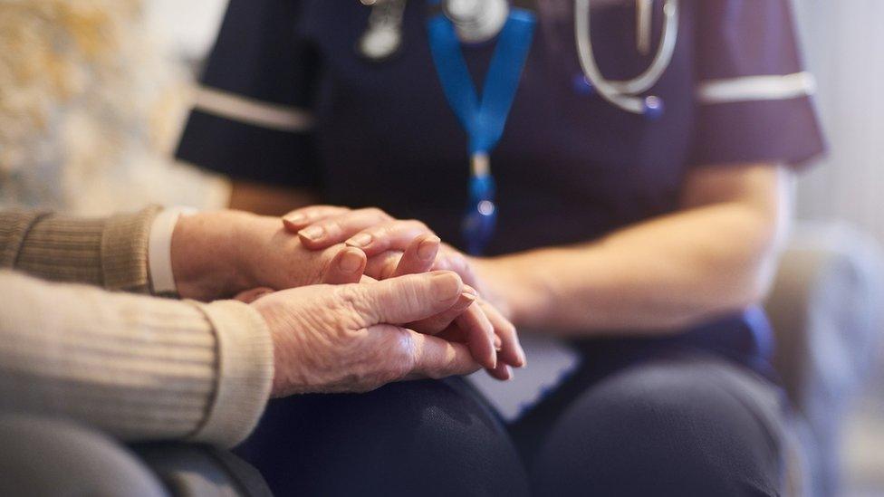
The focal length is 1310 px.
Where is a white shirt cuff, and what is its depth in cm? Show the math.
Pixel: (163, 249)
Edge pixels: (157, 292), (169, 208)
Size in pixels = √((169 - 157)² + (292 - 208)²) = 85 px
Physical size ≈ 6.2 cm
Distance = focal length · physical size / size in pixels = 1310 · 6.2 / 85 = 95.6 cm
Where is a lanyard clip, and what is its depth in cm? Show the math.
Pixel: (480, 205)
Edge pixels: (477, 254), (483, 152)
Size in pixels = √((483 - 477)² + (254 - 152)²) = 102 px
Physical size ≈ 8.8 cm
Distance = focal length · physical size / size in pixels = 1310 · 8.8 / 102 = 113.0 cm
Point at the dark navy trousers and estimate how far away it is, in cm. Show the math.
Pixel: (545, 445)
Edge pixels: (242, 450), (781, 423)
Size in pixels = √((781 - 242)² + (450 - 423)²) = 540 px
Physical size ≈ 38.3 cm
Distance = focal length · physical size / size in pixels = 1310 · 38.3 / 540 = 92.9 cm
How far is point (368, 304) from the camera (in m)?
0.863
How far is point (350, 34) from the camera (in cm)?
112.8
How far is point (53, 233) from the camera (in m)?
0.957
